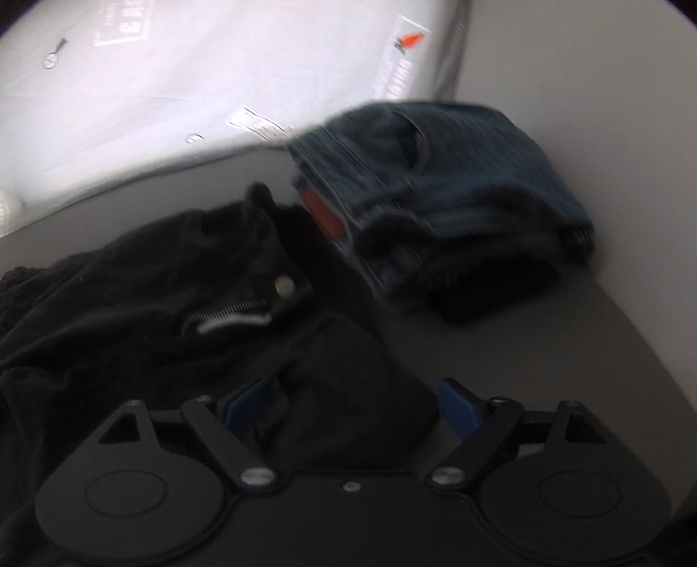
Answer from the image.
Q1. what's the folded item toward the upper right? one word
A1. jeans

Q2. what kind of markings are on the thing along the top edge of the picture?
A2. small drawings, including an orange carrot, and lettering

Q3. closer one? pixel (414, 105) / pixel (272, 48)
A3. pixel (414, 105)

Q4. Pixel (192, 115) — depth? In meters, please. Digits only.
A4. 0.422

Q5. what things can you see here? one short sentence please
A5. there's a black garment with a zipper, folded blue jeans and a white printed sheet on a grey surface, with a dark gripper in front.

